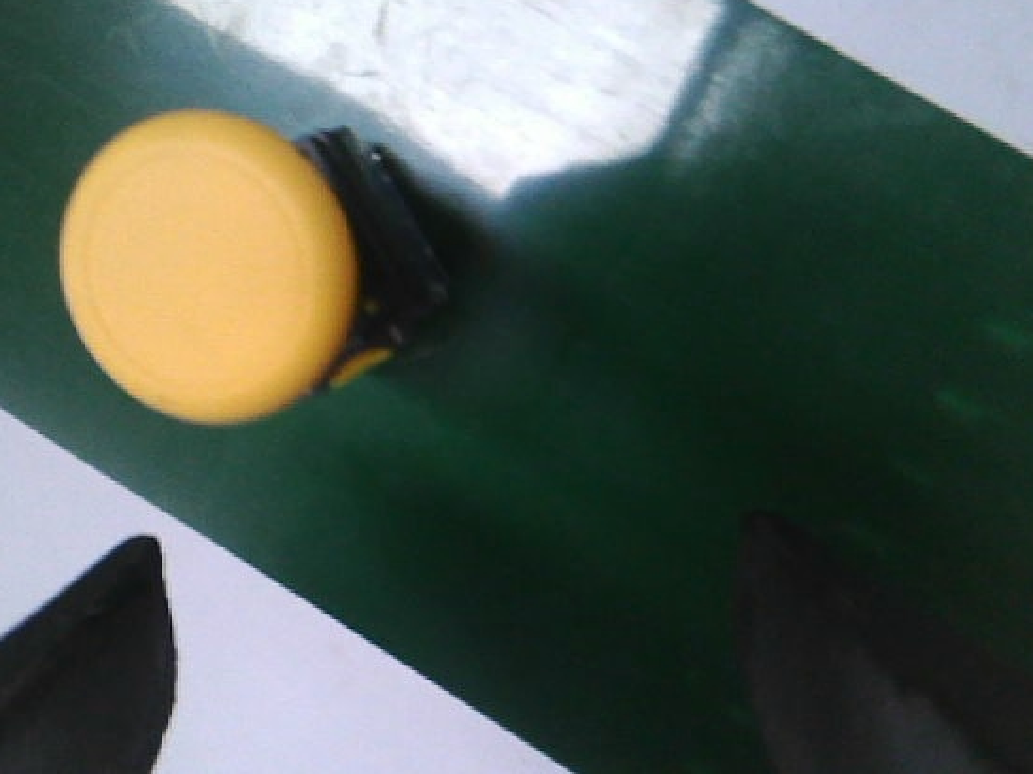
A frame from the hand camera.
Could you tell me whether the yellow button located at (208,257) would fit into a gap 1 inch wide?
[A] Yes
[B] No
B
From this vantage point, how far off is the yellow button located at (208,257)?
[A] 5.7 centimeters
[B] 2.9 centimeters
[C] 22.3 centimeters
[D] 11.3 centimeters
D
